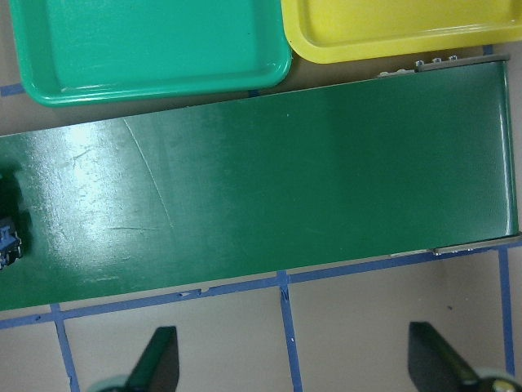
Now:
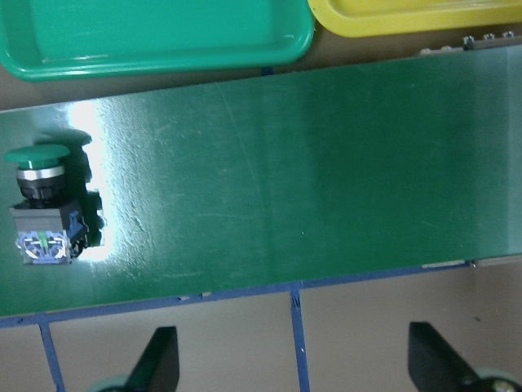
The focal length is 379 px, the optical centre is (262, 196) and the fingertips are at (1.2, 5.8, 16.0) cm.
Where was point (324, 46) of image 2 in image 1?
[302, 71]
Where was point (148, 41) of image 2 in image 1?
[151, 71]
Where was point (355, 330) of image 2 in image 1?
[339, 320]
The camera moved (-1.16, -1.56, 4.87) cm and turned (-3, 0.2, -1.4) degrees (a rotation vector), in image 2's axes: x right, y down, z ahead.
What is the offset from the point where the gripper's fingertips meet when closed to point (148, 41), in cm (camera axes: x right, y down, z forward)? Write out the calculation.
Match in image 1: (151, 71)
Lens distortion: small
Without the rotation = (151, 71) rotated by (3, -0.2, 1.4) degrees = (151, 46)
Disparity in y = 46 - 41 = 5 px, too small to triangulate
Estimated depth: about 31.8 cm
Right of the camera = (x - centre x) * depth / focal length = (148 - 262) * 31.8 / 379 = -9.6 cm
Down from the camera = (y - centre y) * depth / focal length = (41 - 196) * 31.8 / 379 = -13.0 cm
Offset = (right, down, depth) - fingertips = (-9.6, -13.0, 31.8) - (1.2, 5.8, 16.0) = (-10.8, -18.8, 15.8) cm
Between the fingers? no
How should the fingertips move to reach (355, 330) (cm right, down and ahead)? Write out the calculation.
Match in image 1: (339, 320)
Lens distortion: small
Without the rotation = (339, 320) rotated by (3, -0.2, 1.4) degrees = (334, 300)
Disparity in y = 300 - 330 = -30 px
Pixels from centre = 300 - 196 = 104 px
Depth = (focal length * move down - pixels from centre * move ahead) / disparity = (379 * (-1.56) - 104 * 4.87) / (-30) = (-591.24 - 506.48) / (-30) = -1097.72 / (-30) = 36.6 cm
Right of the camera = (x - centre x) * depth / focal length = (355 - 262) * 36.6 / 379 = 9.0 cm
Down from the camera = (y - centre y) * depth / focal length = (330 - 196) * 36.6 / 379 = 12.9 cm
Offset = (right, down, depth) - fingertips = (9.0, 12.9, 36.6) - (1.2, 5.8, 16.0) = (7.8, 7.1, 20.6) cm
Between the fingers? no
